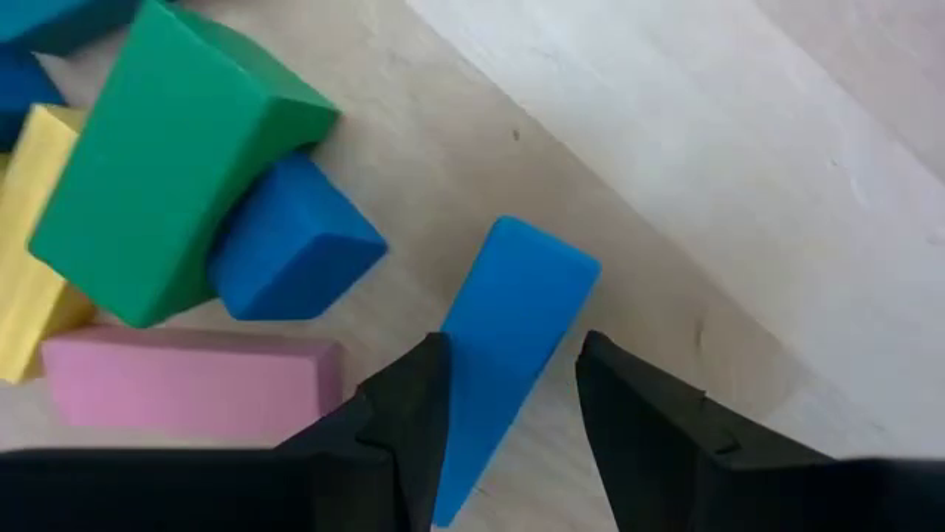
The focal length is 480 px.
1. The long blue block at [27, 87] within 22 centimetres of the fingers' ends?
yes
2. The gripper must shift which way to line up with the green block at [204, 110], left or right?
left
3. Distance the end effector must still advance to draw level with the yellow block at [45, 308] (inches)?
0.4 inches
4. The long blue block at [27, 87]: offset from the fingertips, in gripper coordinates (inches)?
4.6 inches to the left; 2.2 inches up; 1.0 inches forward
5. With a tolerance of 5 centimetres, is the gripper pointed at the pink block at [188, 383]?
no
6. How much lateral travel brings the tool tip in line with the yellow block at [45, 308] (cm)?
11.7 centimetres to the left
